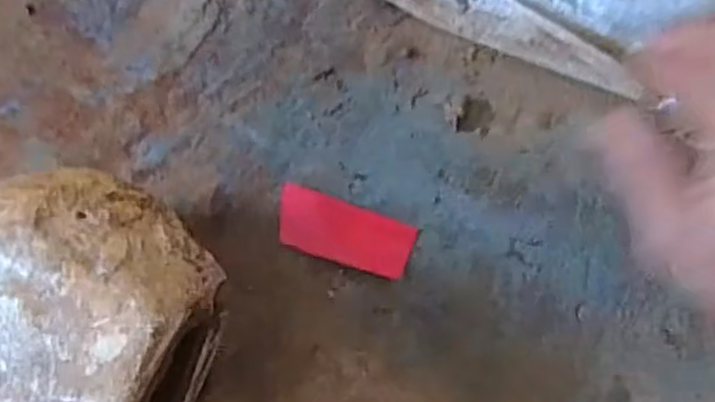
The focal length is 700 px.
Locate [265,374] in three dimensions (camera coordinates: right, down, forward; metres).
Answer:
(-0.071, 0.133, 0.531)

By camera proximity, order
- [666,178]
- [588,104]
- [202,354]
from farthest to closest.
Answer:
[588,104] > [202,354] > [666,178]

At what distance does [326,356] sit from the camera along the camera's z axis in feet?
1.748

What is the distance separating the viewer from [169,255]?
448 mm

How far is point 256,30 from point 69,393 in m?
0.320

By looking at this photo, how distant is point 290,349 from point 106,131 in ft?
0.765

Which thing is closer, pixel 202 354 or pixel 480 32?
pixel 202 354

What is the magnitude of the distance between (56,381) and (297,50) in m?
0.314

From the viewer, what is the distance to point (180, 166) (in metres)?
0.564

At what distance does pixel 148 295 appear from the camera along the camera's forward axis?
1.375 feet

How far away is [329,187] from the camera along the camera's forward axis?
22.03 inches

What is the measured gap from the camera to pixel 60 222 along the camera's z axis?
17.49 inches

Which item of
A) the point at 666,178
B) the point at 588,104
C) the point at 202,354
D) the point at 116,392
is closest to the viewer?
the point at 666,178

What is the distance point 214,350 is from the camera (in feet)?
1.698

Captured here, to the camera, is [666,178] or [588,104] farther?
[588,104]

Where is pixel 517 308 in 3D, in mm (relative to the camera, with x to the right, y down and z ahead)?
(121, 83, 536)

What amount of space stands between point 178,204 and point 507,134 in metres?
0.266

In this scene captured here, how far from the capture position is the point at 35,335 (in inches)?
16.56

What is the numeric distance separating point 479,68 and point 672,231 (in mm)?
273

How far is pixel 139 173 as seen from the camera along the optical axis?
0.562 meters

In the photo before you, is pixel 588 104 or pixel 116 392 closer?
pixel 116 392

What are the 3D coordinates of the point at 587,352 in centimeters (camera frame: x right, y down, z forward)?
(17.3, 11.5, 52.9)

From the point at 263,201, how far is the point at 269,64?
115mm
